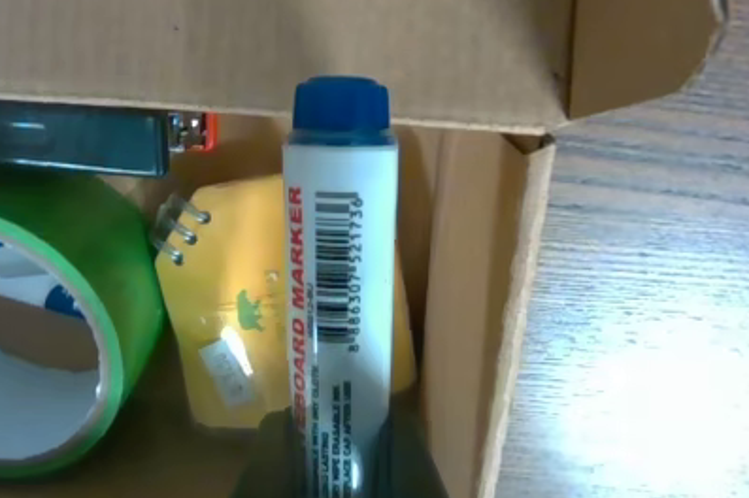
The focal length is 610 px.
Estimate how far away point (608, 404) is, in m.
0.233
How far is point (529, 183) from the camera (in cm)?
10.5
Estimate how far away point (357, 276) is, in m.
0.077
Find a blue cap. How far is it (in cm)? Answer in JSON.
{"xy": [342, 104], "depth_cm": 7.3}
